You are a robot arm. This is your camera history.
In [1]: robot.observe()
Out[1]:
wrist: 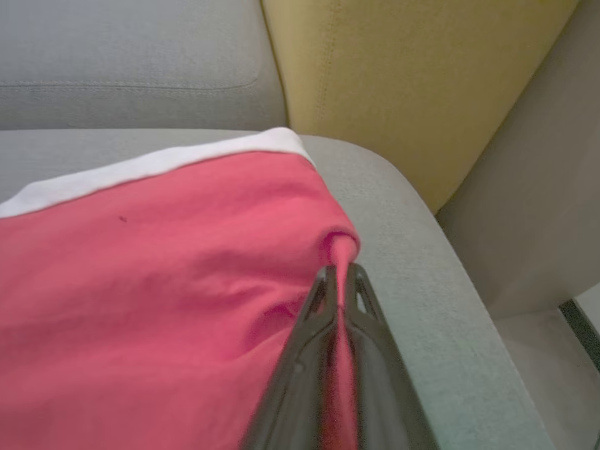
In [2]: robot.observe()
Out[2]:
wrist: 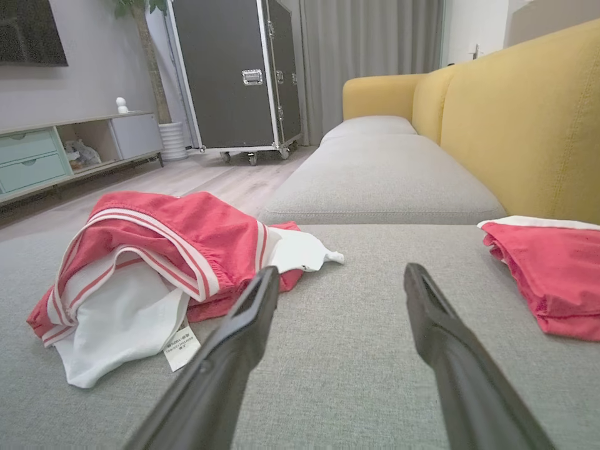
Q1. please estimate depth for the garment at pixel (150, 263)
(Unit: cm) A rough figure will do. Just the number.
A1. 27

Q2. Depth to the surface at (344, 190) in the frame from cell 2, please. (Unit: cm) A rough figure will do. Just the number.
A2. 71

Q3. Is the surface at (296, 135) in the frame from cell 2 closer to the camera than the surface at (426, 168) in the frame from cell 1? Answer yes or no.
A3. no

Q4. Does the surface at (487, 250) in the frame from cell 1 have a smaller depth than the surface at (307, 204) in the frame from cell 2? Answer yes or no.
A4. yes

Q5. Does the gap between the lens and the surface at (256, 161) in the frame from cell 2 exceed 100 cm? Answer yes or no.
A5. yes

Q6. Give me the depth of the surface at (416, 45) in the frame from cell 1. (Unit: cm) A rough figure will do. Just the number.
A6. 32

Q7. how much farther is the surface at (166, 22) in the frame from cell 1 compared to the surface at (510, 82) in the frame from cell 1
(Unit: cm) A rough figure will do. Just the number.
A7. 11

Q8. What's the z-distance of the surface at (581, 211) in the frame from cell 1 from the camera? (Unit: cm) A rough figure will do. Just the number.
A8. 35

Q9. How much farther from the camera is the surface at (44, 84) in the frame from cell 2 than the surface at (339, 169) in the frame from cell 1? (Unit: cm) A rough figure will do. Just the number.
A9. 214

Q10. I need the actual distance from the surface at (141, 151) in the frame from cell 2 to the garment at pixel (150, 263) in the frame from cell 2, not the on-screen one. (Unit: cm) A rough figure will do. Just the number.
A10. 293

